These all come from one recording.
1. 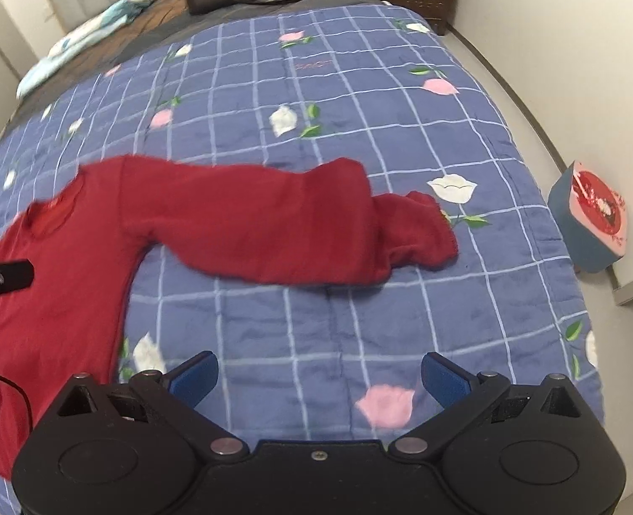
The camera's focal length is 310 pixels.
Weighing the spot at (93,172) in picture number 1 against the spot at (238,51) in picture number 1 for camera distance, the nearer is the spot at (93,172) in picture number 1.
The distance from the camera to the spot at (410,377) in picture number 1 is 0.235 m.
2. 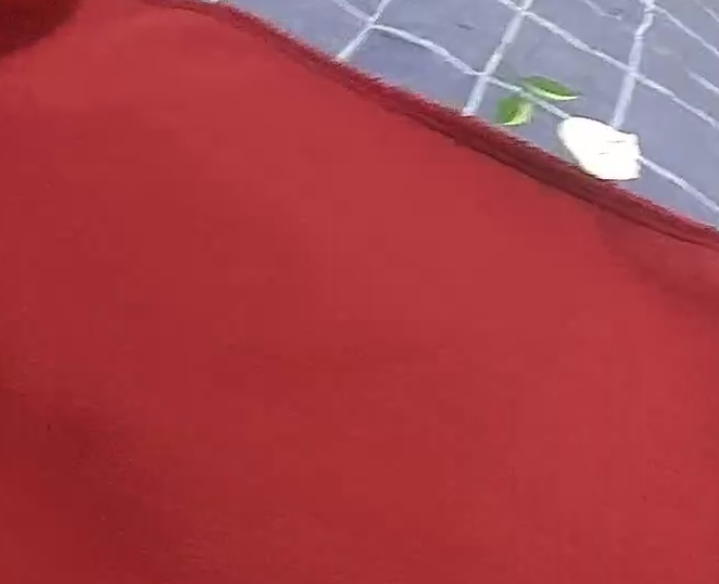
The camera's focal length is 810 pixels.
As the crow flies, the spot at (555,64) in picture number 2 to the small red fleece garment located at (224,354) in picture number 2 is 0.287 m.
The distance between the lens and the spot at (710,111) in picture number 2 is 0.458 m.
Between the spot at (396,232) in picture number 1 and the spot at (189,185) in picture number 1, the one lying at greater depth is the spot at (189,185) in picture number 1.
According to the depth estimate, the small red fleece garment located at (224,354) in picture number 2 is 0.225 m from the camera.
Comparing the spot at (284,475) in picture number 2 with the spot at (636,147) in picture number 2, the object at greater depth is the spot at (636,147) in picture number 2.
